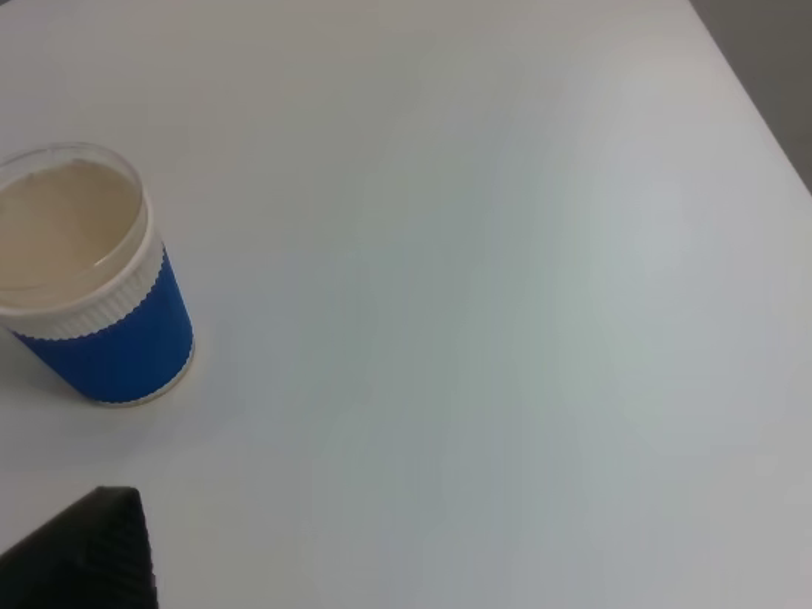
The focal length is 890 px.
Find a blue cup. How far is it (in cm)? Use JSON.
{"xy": [93, 280], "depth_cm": 33.4}
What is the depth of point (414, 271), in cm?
45.3
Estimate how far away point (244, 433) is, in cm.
39.8
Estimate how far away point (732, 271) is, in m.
0.45
